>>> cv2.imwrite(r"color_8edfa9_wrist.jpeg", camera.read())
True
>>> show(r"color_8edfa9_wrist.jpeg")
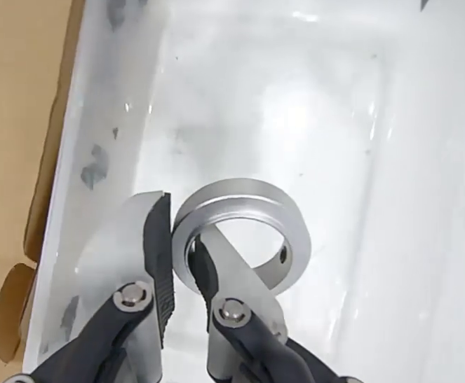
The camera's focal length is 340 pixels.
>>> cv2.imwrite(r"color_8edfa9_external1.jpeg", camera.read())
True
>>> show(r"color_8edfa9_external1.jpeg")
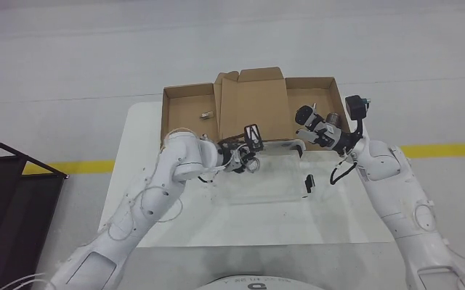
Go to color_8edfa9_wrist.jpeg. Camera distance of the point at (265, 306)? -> approximately 9 cm
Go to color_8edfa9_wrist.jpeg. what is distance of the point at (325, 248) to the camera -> approximately 26 cm
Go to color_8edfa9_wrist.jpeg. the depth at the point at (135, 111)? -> approximately 26 cm
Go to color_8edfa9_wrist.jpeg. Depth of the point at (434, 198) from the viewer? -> approximately 26 cm
